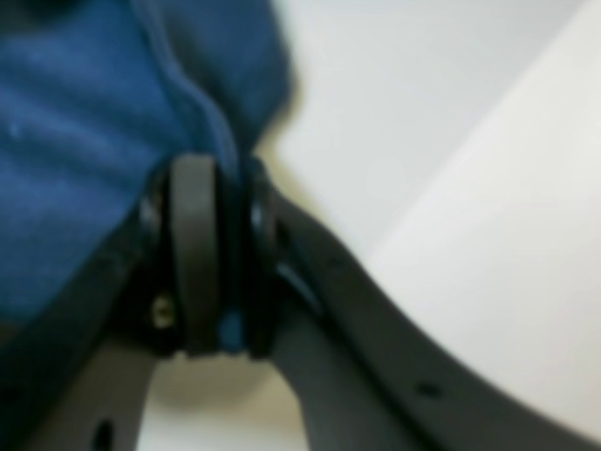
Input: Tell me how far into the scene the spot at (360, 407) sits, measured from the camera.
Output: approx. 2.6 inches
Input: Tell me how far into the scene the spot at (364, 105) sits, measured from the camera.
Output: approx. 8.8 inches
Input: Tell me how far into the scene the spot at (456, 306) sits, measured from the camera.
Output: approx. 9.0 inches
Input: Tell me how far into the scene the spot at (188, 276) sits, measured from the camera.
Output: approx. 3.7 inches
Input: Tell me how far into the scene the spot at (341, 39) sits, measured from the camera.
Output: approx. 8.8 inches
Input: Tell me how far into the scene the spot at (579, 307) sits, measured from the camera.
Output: approx. 9.5 inches
